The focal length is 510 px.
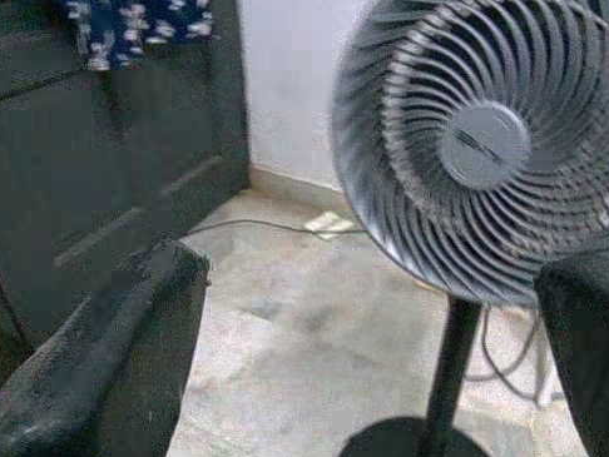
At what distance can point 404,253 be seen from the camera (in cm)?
41.4

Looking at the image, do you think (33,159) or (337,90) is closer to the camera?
(337,90)

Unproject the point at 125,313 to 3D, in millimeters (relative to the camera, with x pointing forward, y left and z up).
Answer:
(71, 24, -12)

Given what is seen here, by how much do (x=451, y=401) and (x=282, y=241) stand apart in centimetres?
78.3

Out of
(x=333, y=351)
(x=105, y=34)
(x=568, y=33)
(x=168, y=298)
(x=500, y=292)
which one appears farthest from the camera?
(x=333, y=351)

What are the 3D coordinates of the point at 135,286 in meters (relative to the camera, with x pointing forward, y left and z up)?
(0.078, 0.025, -0.009)

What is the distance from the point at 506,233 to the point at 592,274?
0.300 meters

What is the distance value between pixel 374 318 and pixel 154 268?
1.081 metres

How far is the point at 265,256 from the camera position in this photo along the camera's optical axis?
131.5 cm

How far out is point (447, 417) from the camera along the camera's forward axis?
2.196 ft

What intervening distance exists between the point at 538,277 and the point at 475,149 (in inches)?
10.68

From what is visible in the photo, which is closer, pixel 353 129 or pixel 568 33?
pixel 568 33

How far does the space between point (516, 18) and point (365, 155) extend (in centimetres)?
14.7

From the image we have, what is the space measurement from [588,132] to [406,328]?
0.832 meters

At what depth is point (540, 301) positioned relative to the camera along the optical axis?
99mm

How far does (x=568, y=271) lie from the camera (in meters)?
0.090

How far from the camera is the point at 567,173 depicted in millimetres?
335

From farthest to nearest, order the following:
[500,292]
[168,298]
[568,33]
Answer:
[500,292] → [568,33] → [168,298]

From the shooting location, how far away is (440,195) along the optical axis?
0.390 m

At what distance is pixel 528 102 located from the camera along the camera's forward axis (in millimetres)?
334

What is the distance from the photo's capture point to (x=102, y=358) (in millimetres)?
63

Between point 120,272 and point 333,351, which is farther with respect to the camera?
point 333,351

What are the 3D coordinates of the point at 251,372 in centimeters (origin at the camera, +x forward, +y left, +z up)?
(102.1, 10.6, -28.9)
